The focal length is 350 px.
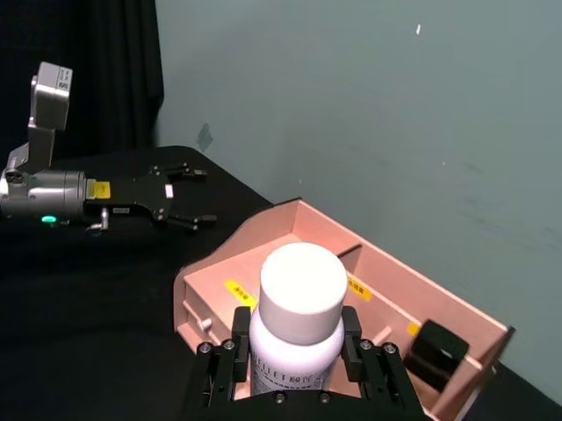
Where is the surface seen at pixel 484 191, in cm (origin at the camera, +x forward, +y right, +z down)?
(43.1, 25.8, -2.4)

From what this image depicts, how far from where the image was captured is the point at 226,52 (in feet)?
2.414

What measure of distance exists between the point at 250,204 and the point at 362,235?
0.242 metres

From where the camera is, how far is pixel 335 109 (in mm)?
566

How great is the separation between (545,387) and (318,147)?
1.522ft

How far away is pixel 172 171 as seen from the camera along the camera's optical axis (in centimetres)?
45.3

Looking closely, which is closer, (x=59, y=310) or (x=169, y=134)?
(x=59, y=310)

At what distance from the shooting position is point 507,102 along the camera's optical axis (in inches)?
15.37

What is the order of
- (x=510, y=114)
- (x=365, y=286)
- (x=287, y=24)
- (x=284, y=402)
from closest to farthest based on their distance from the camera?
(x=284, y=402) < (x=365, y=286) < (x=510, y=114) < (x=287, y=24)

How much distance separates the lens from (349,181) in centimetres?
58.1

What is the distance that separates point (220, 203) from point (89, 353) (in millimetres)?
381

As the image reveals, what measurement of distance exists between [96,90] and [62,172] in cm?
66.6

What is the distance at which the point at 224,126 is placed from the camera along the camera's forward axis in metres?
0.804

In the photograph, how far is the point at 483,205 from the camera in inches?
17.15

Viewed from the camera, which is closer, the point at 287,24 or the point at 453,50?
the point at 453,50

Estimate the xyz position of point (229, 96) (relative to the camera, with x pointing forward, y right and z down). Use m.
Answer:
(0.763, -0.109, -0.254)

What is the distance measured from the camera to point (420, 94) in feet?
1.511

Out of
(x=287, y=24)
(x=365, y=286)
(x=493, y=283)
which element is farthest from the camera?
(x=287, y=24)

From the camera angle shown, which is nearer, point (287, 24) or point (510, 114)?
point (510, 114)

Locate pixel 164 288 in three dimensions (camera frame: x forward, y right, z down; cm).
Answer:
(47.1, -15.6, 10.6)

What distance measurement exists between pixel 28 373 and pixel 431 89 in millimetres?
564

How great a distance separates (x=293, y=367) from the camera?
0.435ft

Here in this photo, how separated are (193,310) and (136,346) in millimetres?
77
